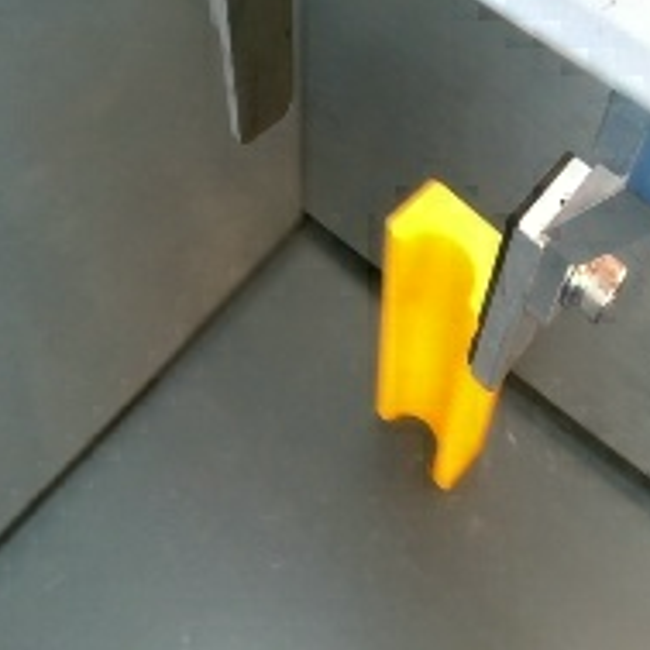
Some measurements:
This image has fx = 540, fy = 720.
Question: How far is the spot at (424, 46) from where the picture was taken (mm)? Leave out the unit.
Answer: 300

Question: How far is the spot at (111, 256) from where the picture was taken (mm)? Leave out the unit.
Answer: 275

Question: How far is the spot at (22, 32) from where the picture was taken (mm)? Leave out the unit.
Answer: 254

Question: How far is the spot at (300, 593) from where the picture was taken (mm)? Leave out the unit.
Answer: 238

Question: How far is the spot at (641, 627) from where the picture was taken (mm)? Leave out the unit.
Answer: 226

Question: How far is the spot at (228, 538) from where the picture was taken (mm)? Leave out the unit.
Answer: 251

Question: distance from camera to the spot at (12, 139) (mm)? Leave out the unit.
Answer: 251

